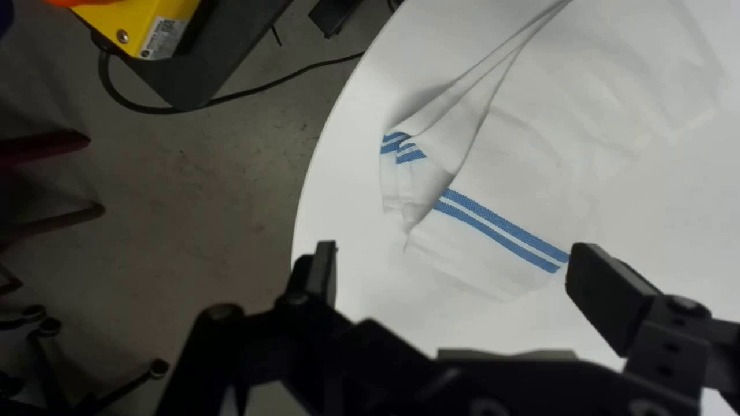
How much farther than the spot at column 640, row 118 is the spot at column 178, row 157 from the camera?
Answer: 38.8in
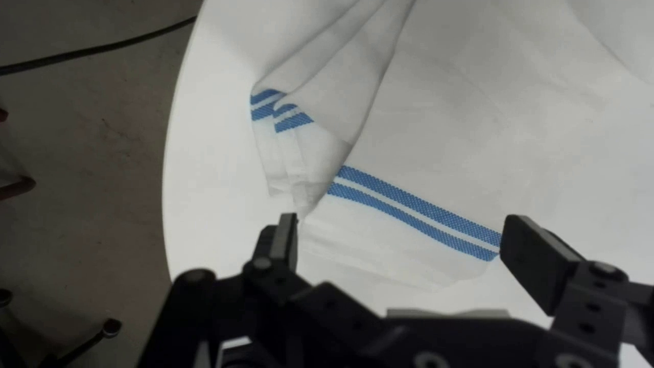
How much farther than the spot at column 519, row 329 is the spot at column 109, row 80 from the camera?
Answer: 39.4in
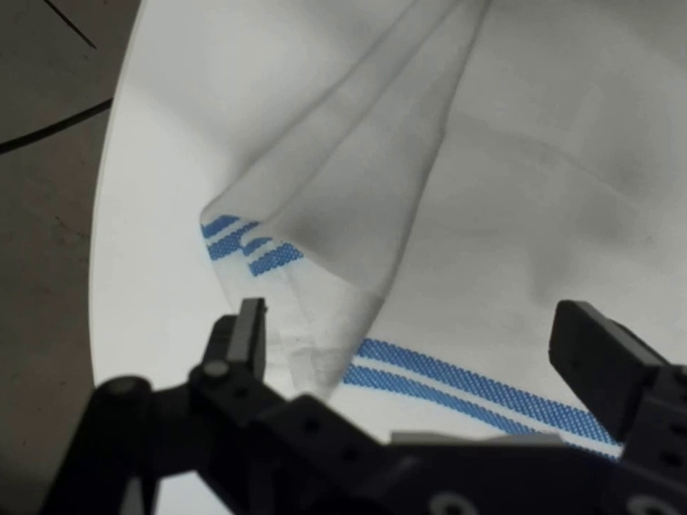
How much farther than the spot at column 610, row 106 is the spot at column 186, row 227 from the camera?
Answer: 2.3in
